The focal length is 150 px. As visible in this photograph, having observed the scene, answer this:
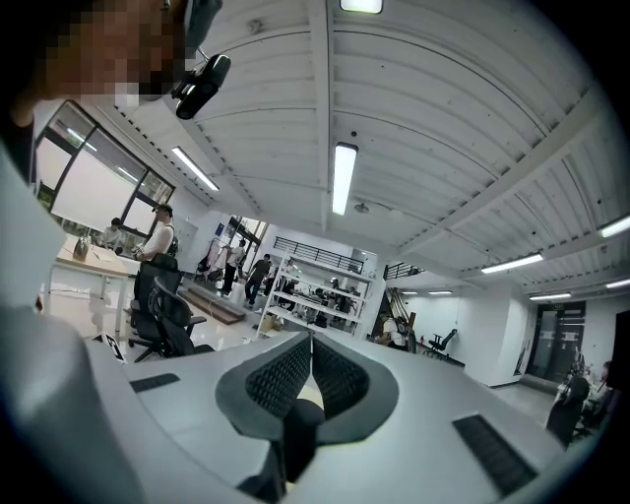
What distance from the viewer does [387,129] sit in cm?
109.1

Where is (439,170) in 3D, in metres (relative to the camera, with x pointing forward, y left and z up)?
(1.236, -1.435, 0.980)

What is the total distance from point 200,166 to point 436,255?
583.3cm

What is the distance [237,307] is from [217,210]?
3144 millimetres

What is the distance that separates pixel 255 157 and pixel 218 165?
2.731 feet

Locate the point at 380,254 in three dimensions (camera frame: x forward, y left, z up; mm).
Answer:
(3461, -1675, 82)

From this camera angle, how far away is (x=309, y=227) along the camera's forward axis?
381.6cm

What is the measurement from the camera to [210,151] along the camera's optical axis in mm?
1901

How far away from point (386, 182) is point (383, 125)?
31.95 inches

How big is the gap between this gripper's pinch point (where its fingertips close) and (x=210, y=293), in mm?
4721

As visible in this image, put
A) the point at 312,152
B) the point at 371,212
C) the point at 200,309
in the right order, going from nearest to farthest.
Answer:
the point at 312,152
the point at 371,212
the point at 200,309

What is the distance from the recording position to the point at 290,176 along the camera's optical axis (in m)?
2.299

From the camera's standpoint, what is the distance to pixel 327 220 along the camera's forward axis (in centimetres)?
315.8

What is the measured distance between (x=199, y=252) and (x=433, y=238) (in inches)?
250.93

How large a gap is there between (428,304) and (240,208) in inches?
285.74

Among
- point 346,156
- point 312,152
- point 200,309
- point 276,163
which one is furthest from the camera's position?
point 200,309

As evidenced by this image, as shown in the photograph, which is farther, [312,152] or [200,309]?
[200,309]

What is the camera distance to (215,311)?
303.0 centimetres

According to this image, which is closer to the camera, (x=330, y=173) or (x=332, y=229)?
(x=330, y=173)

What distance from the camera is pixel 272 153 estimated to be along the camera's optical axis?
1.874 m

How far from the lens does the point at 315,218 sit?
138.87 inches

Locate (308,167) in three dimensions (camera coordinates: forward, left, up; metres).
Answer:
(1.990, 0.048, 1.317)

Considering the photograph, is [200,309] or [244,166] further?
[200,309]

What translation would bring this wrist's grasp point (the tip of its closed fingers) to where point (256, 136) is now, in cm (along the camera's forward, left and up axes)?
(150.5, 73.5, 168.3)

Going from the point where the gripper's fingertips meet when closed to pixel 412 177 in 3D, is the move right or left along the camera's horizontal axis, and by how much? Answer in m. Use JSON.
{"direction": "right", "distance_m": 1.249}

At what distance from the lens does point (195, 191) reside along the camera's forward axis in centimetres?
354.4

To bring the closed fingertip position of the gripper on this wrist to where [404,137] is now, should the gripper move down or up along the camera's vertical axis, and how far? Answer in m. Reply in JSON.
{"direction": "up", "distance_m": 1.238}
